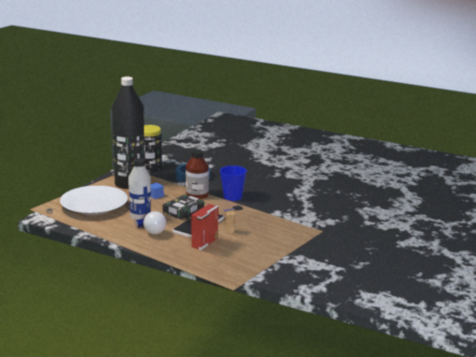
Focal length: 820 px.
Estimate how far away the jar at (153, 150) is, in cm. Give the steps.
Actual span ≈ 13.7 cm
Edges: (153, 125), (153, 171)
Span in pixels = 171 - 125 = 46 px
Depth = focal length · actual span / span in pixels = 820 · 13.7 / 46 = 244.2 cm
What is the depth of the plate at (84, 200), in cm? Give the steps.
Actual span ≈ 17.3 cm
Edges: (60, 200), (126, 200)
Span in pixels = 126 - 60 = 66 px
Depth = focal length · actual span / span in pixels = 820 · 17.3 / 66 = 214.9 cm
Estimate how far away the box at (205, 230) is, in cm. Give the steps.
Actual span ≈ 9.8 cm
Edges: (205, 206), (205, 246)
Span in pixels = 246 - 206 = 40 px
Depth = focal length · actual span / span in pixels = 820 · 9.8 / 40 = 200.9 cm
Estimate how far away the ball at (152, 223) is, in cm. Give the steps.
Actual span ≈ 5.5 cm
Edges: (143, 223), (166, 223)
Span in pixels = 166 - 143 = 23 px
Depth = focal length · actual span / span in pixels = 820 · 5.5 / 23 = 196.1 cm
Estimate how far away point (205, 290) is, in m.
3.395
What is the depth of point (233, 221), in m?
2.063
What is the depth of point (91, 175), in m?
4.531
